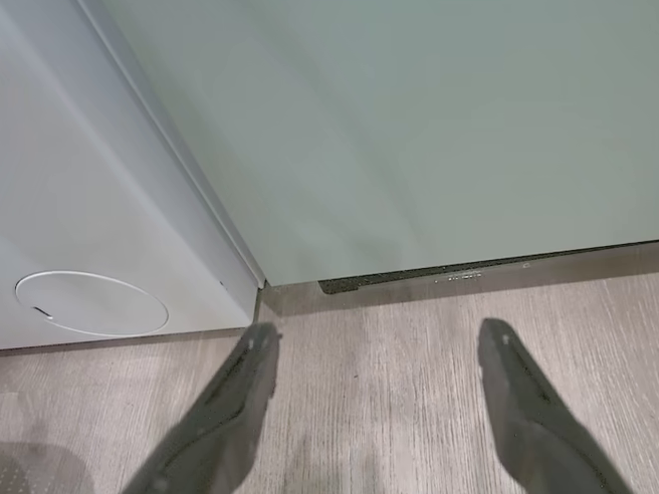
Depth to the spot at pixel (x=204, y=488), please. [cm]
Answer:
Approximately 7 centimetres.
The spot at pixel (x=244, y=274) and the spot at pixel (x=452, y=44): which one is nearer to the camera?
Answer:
The spot at pixel (x=452, y=44).
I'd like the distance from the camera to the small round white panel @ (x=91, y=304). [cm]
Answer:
Approximately 40 centimetres.
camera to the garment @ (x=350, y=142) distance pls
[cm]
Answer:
Can't see any garment.
